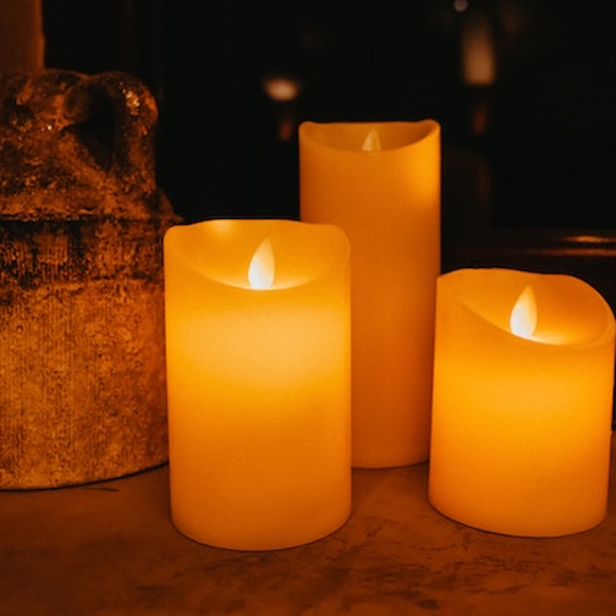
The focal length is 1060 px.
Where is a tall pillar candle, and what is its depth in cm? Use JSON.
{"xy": [383, 270], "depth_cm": 53.2}
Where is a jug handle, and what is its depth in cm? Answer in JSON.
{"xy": [119, 130], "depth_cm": 53.9}
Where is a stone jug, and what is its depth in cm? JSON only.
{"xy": [44, 295], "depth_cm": 50.6}
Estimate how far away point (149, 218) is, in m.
0.534
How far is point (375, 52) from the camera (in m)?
0.658
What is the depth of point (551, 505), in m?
0.467
